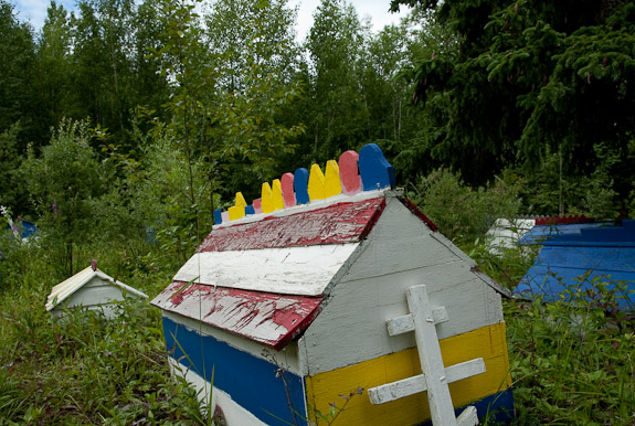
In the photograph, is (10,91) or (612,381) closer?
(612,381)

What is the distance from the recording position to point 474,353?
5.44ft

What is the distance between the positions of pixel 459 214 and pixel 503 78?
3711 mm

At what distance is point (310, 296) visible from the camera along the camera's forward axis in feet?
4.63

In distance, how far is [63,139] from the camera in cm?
658

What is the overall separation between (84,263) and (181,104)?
395 cm

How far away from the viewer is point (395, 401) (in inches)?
58.5

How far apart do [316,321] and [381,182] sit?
1.69ft

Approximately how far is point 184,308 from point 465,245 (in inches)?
154

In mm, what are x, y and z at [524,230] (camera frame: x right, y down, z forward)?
(2175, 180, 4645)

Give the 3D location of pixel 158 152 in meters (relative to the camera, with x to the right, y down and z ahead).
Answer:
(-3.88, -1.47, 10.98)

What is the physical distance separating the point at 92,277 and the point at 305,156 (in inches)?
645

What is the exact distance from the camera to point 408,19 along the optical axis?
2047 cm

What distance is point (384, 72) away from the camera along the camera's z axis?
22173mm

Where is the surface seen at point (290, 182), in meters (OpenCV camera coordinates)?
(-0.13, -0.15, 2.13)

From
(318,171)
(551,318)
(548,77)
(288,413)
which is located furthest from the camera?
(548,77)

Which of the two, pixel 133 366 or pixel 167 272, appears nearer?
pixel 133 366

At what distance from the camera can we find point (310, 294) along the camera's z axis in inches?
55.6

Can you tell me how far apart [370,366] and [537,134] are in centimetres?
260

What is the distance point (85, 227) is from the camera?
672 cm

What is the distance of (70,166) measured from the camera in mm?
6505

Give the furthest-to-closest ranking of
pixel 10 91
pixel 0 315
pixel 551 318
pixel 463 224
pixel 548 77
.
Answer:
pixel 10 91 > pixel 463 224 > pixel 0 315 > pixel 548 77 > pixel 551 318

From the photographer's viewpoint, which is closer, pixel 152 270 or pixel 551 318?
pixel 551 318
